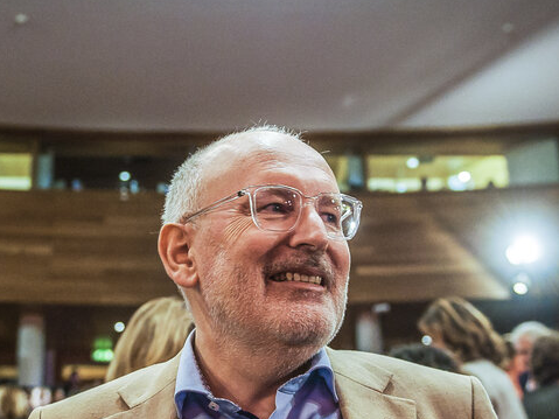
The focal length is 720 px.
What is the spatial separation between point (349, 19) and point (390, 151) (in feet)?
10.4

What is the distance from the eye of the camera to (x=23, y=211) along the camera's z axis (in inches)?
358

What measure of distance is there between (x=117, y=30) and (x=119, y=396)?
21.6 feet

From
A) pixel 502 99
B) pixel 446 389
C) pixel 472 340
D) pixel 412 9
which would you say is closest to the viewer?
pixel 446 389

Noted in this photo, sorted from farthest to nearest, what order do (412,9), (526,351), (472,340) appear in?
1. (412,9)
2. (526,351)
3. (472,340)

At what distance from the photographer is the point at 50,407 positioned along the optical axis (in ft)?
3.72

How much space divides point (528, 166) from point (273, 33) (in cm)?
452

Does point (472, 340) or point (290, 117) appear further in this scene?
point (290, 117)

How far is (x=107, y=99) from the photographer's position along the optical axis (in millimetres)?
8809

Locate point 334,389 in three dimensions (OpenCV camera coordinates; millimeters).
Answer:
(86, 283, 1126)

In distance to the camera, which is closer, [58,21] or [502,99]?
[58,21]

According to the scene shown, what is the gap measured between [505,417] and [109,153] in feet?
26.6

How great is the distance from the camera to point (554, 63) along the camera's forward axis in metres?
8.31

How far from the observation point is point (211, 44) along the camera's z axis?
756 centimetres

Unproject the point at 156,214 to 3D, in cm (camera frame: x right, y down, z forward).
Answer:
(-153, 6, 901)

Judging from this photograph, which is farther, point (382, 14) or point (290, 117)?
point (290, 117)

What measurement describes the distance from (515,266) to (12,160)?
21.7ft

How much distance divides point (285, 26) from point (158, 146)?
327 cm

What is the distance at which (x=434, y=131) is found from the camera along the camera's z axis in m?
10.0

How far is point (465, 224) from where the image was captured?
9.47 m

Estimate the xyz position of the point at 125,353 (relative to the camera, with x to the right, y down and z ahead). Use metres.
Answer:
(-0.43, 0.40, 1.98)

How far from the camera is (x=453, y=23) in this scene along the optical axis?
7342mm

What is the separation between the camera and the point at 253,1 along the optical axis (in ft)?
22.5
